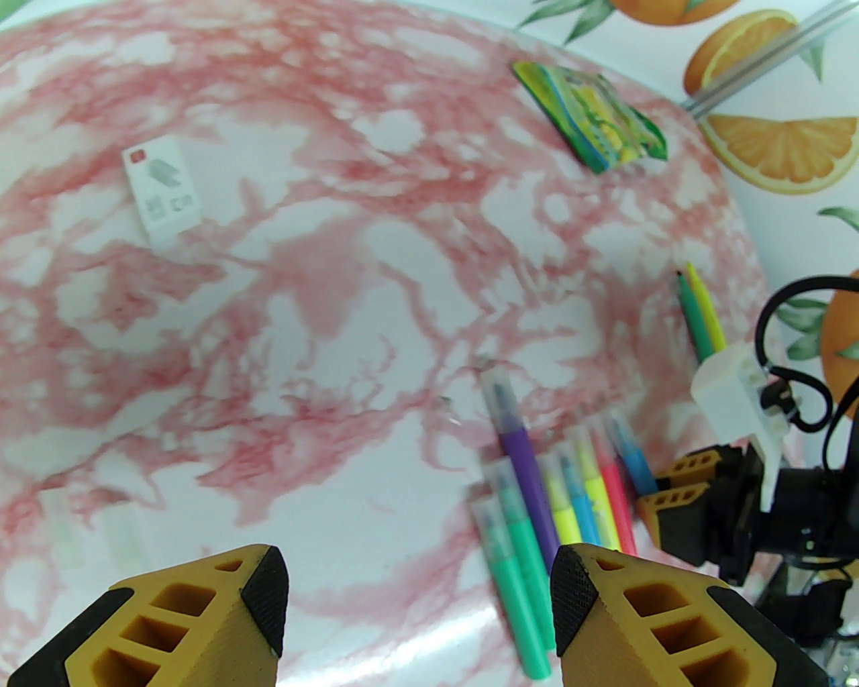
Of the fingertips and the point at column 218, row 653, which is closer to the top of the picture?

The fingertips.

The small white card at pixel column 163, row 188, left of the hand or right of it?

Left.

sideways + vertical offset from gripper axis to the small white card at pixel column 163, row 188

Left 11.1 centimetres, up 6.7 centimetres.

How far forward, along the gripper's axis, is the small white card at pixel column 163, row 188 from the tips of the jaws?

Approx. 14.3 centimetres.

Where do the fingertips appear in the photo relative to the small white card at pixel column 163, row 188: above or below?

Below.

